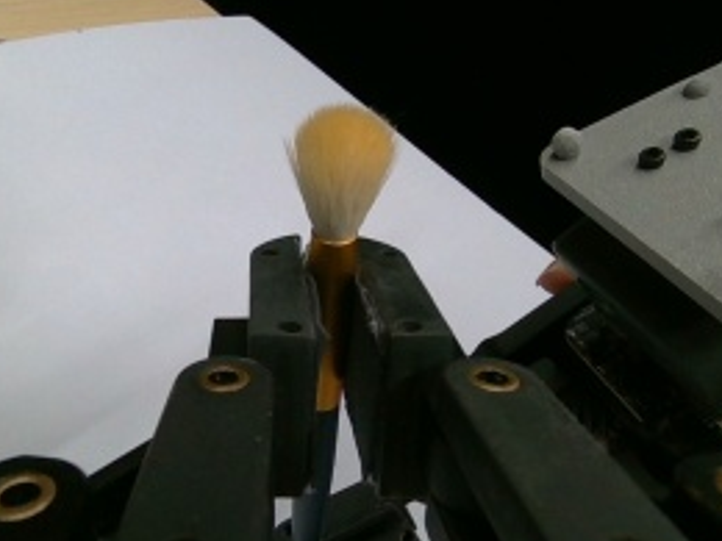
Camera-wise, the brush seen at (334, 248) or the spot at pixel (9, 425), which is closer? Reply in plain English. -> The brush seen at (334, 248) is nearer.
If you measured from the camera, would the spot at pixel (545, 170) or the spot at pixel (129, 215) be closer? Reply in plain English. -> Closer: the spot at pixel (545, 170)
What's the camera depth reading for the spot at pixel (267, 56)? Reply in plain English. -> Looks like 53.2 cm.
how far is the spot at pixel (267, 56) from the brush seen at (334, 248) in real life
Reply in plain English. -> It's about 47.5 cm.
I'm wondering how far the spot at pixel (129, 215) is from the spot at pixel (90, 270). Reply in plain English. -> Just about 5.0 cm.
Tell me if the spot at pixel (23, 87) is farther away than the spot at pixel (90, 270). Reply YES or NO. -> YES
